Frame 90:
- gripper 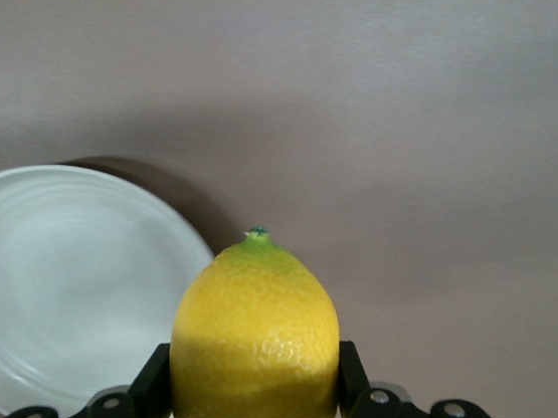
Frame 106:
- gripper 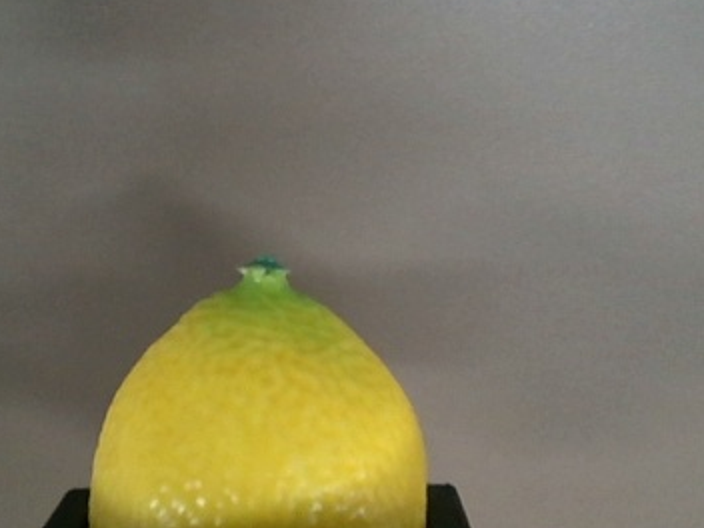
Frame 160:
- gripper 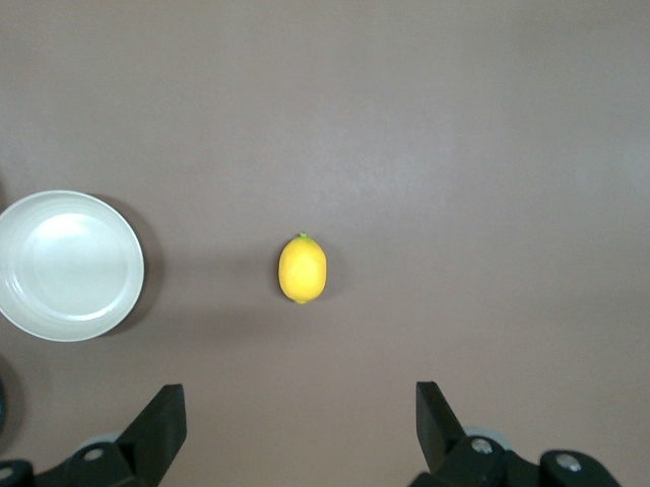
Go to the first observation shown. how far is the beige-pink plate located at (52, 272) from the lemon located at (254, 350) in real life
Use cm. around 20 centimeters
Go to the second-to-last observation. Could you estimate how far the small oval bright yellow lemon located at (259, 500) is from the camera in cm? around 11 centimeters
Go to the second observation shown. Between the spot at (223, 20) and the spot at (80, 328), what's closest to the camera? the spot at (223, 20)
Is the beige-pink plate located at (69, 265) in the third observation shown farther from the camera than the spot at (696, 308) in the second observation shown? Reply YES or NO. YES
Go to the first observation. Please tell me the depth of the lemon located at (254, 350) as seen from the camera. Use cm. around 11 centimeters
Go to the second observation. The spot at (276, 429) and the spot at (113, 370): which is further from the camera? the spot at (113, 370)
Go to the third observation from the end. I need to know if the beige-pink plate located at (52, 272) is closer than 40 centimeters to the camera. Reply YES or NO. YES
